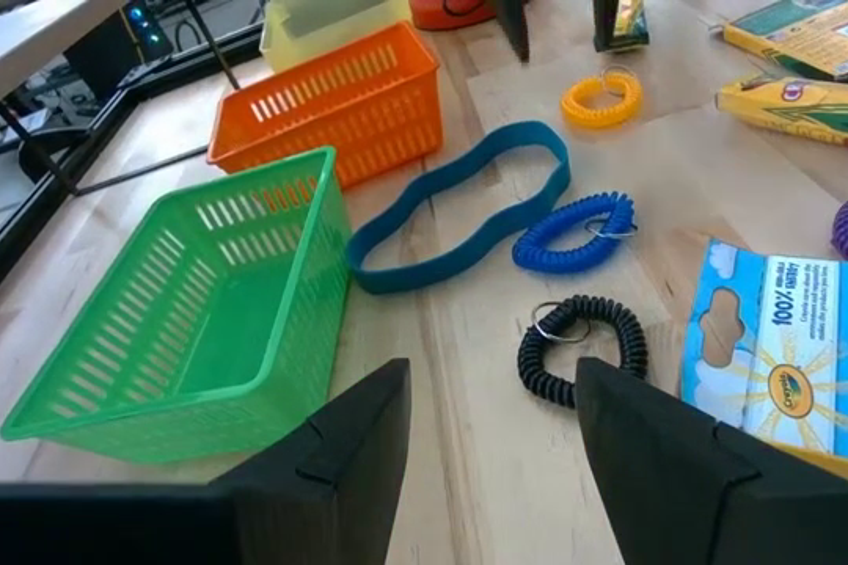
If the picture loses rows of pixels from its bottom, does the blue coil seen at column 534, row 258 outlast the yellow coil seen at column 622, row 85? no
To place a caption next to the black coil seen at column 591, row 308 outside the gap between the black coil seen at column 591, row 308 and the gripper, should it sit to the right or left of the black coil seen at column 591, row 308? right
The black coil seen at column 591, row 308 lands on which side, left or right, if the image is flipped side-to-side? left
To centre the yellow coil seen at column 622, row 85 by extending the frame, which side should I extend, left or right? right
